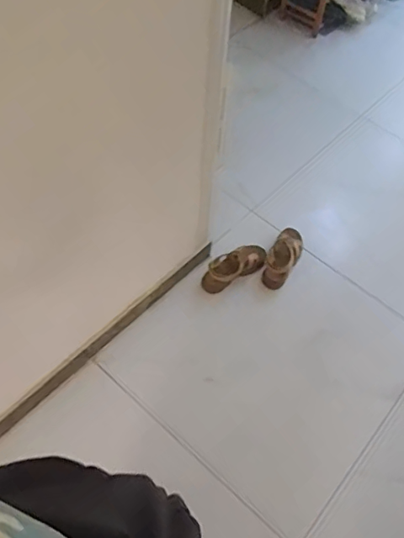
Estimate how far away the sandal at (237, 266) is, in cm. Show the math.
Opposite edges: (200, 284), (264, 248)
Real size ≈ 25.3 cm
Apparent size = sqrt((264 - 200)^2 + (284 - 248)^2) = 73 px
Focal length ≈ 500 px
Distance from the camera = focal length * real size / apparent size = 500 * 25.3 / 73 = 173.3 cm
